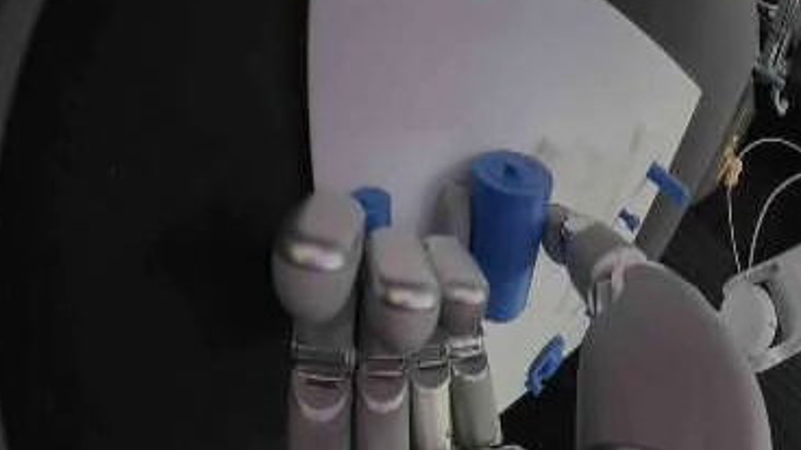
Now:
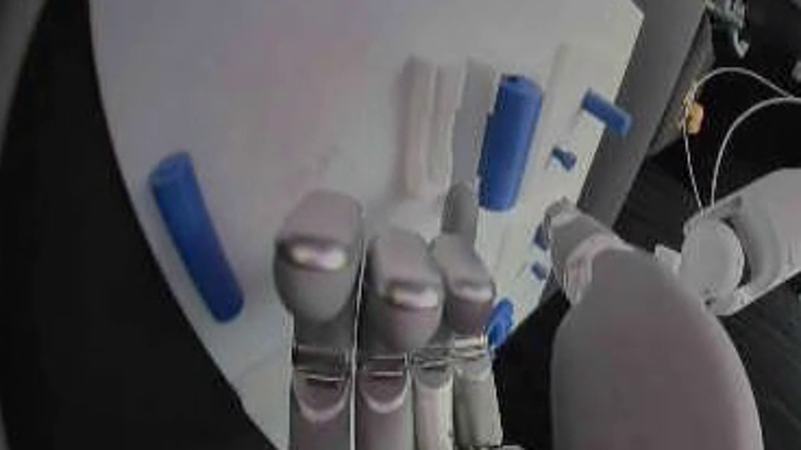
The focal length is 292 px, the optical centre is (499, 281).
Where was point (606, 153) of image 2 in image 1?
[657, 212]
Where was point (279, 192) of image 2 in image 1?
[430, 233]
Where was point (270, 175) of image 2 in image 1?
[428, 219]
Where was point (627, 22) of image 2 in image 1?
[688, 100]
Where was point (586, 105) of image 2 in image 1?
[650, 175]
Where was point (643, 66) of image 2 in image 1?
[695, 134]
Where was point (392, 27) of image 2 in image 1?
[534, 115]
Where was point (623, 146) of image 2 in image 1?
[670, 204]
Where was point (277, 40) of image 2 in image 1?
[457, 113]
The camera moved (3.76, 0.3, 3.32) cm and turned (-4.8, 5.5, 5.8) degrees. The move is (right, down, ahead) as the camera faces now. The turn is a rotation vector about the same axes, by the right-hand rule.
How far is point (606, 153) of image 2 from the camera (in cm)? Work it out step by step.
In image 1: (657, 212)
Lens distortion: too large to triangulate
Depth ≈ 37.9 cm
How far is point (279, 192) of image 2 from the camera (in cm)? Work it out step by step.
In image 1: (430, 233)
Lens distortion: too large to triangulate
Depth ≈ 8.9 cm
